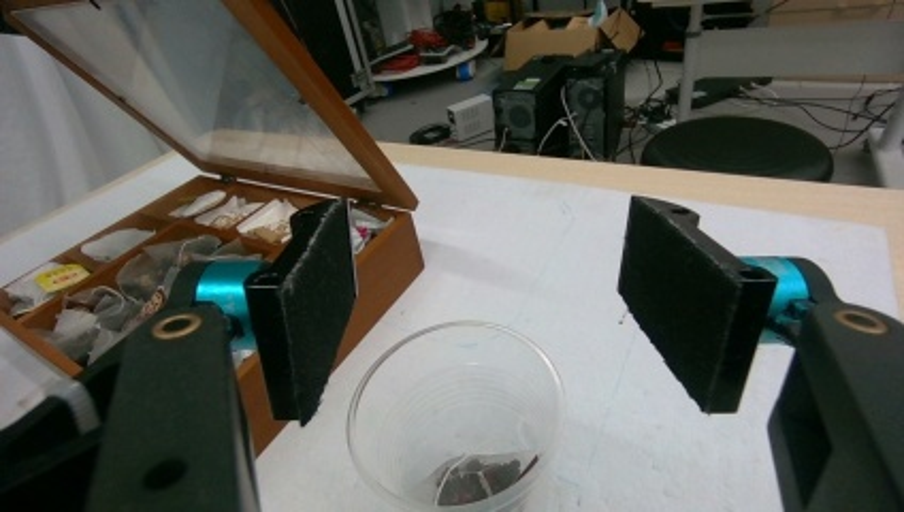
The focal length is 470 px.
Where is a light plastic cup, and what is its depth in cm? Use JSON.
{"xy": [459, 400], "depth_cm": 18.5}
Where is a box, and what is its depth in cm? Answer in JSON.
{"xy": [551, 33], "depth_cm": 230.4}
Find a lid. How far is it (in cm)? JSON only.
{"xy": [201, 65], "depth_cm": 27.0}
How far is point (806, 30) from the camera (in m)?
1.354
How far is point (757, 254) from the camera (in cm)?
30.5
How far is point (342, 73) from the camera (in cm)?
241.9
